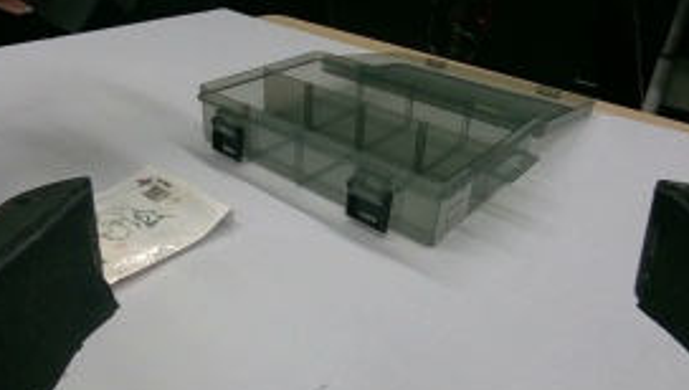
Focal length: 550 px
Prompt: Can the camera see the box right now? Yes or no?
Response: yes

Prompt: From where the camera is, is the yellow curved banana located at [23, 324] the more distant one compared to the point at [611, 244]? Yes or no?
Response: This image doesn't seem to have a yellow curved banana in it.

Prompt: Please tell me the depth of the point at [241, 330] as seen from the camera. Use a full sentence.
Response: The z-distance from the camera to the point at [241, 330] is 24.3 centimetres.

